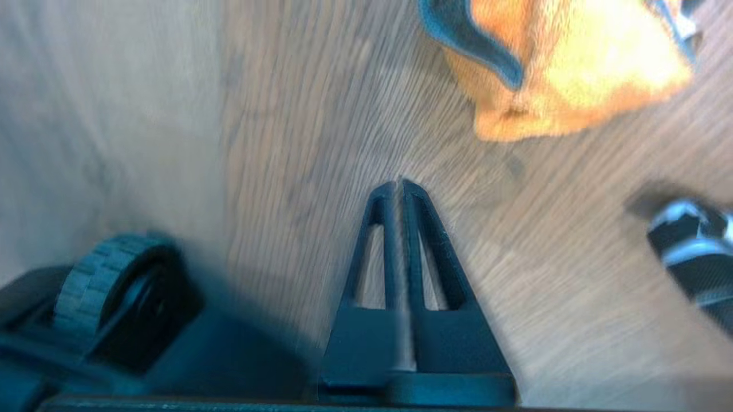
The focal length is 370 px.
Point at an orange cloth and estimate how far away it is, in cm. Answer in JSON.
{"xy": [596, 50], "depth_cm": 16.2}
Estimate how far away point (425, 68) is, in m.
0.253
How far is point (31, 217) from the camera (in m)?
0.524
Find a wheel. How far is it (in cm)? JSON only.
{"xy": [126, 255], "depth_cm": 39.7}
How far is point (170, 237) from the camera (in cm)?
46.5
